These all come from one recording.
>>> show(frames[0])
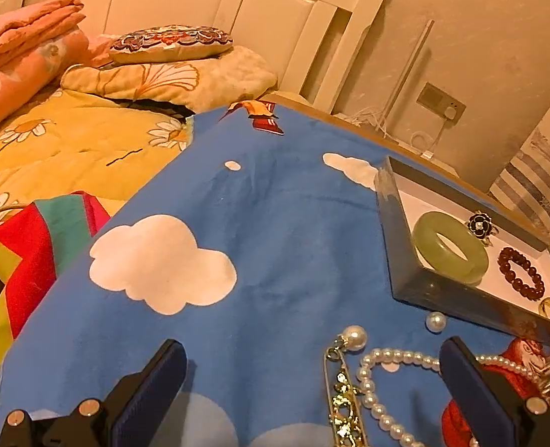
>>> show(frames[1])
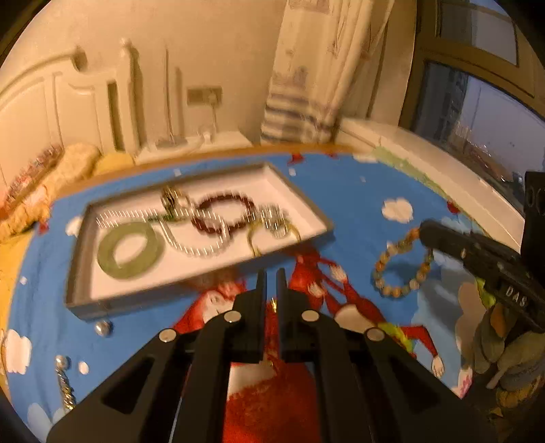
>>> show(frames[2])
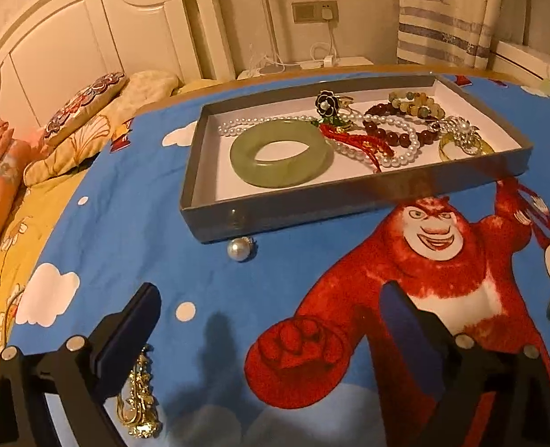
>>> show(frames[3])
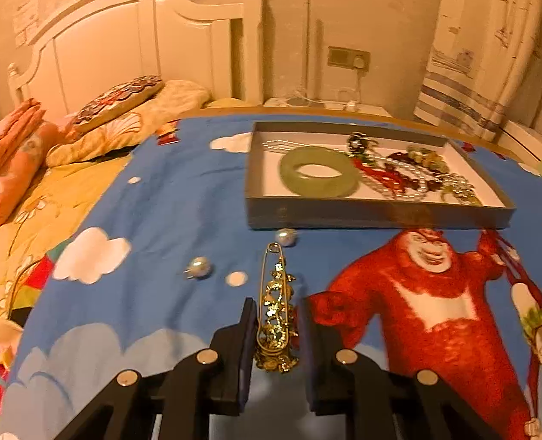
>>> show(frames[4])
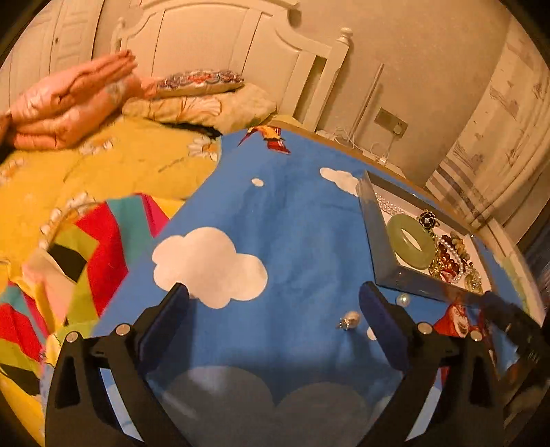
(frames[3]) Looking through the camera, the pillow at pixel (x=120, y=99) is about 71.7 centimetres away.
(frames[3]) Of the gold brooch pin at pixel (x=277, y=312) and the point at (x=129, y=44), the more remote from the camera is the point at (x=129, y=44).
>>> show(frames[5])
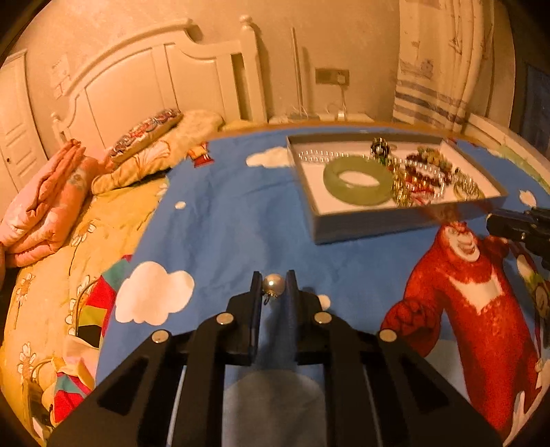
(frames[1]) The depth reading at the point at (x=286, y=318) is 8.0 centimetres.
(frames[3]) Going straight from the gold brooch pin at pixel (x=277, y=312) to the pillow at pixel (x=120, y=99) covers 90.4 centimetres.
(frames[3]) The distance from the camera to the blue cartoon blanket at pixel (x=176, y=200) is 24.8 centimetres.
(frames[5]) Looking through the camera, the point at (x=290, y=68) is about 81.8 centimetres away.
